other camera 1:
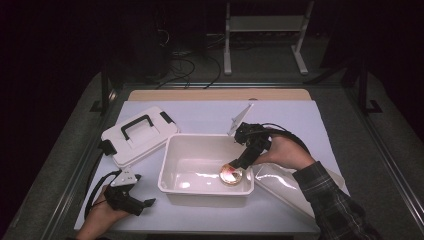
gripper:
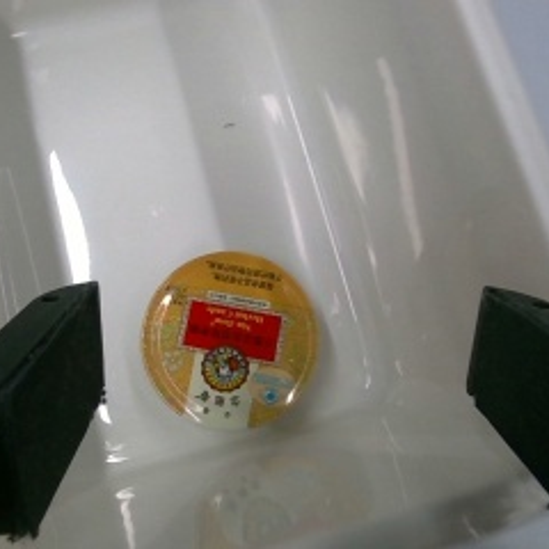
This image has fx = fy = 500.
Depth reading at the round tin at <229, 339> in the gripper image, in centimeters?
Around 20.8 centimeters.
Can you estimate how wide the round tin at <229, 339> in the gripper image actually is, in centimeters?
Around 7.3 centimeters.
